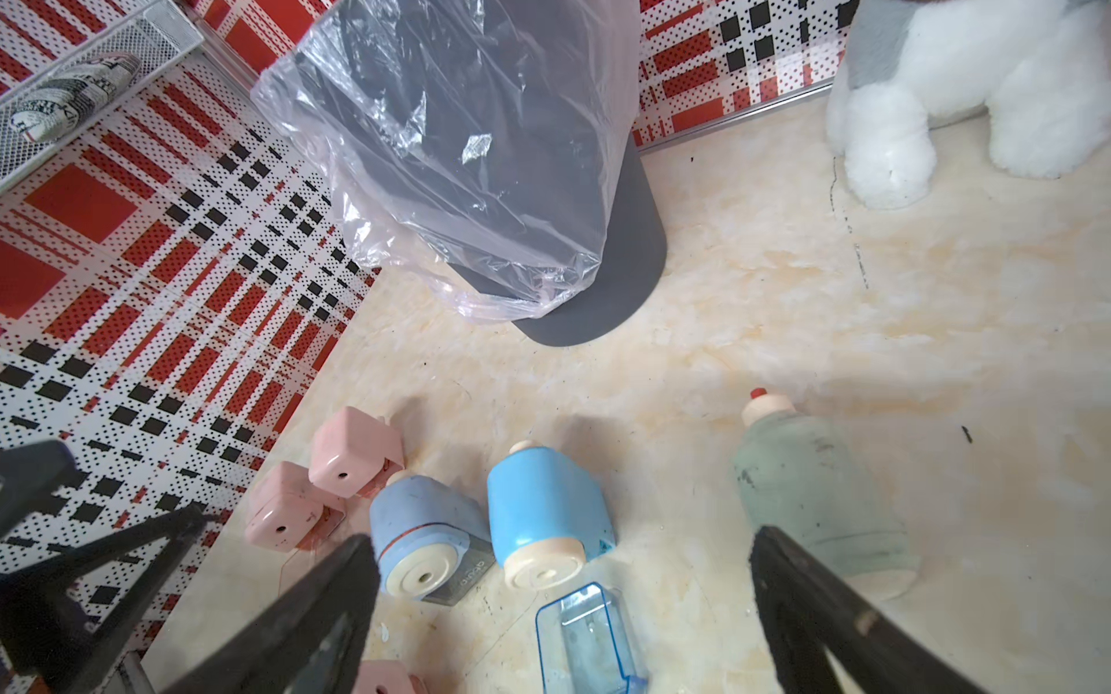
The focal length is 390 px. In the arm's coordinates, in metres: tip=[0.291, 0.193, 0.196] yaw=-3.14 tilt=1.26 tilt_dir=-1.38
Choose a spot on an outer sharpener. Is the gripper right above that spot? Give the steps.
Outer sharpener: at (550, 519)
Where the gripper would land: (731, 654)
Error right in the picture ≈ -0.069 m
Error up in the picture ≈ 0.055 m
Picture right, in the arm's axes = (cos(yaw), sin(yaw)) = (cos(-3.14), sin(-3.14)) = (-1.000, -0.002)
Picture up, in the arm's axes = (-sin(yaw), cos(yaw)) = (0.002, -1.000)
Move = error right × picture right + error up × picture up = -0.069 × (-1.000, -0.002) + 0.055 × (0.002, -1.000) = (0.069, -0.055) m
New position = tip + move = (0.291, 0.193) + (0.069, -0.055) = (0.360, 0.138) m
Length of the move = √(0.069² + (-0.055)²) = 0.088 m
Lined up (within 0.02 m)? 0.088 ≥ 0.02, so no
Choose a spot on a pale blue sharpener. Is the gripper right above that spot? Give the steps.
Pale blue sharpener: at (430, 536)
Where the gripper would land: (731, 654)
Error right in the picture ≈ -0.167 m
Error up in the picture ≈ 0.061 m
Picture right, in the arm's axes = (cos(yaw), sin(yaw)) = (cos(-3.14), sin(-3.14)) = (-1.000, -0.002)
Picture up, in the arm's axes = (-sin(yaw), cos(yaw)) = (0.002, -1.000)
Move = error right × picture right + error up × picture up = -0.167 × (-1.000, -0.002) + 0.061 × (0.002, -1.000) = (0.167, -0.061) m
New position = tip + move = (0.291, 0.193) + (0.167, -0.061) = (0.458, 0.132) m
Length of the move = √(0.167² + (-0.061)²) = 0.178 m
Lined up (within 0.02 m)? 0.178 ≥ 0.02, so no
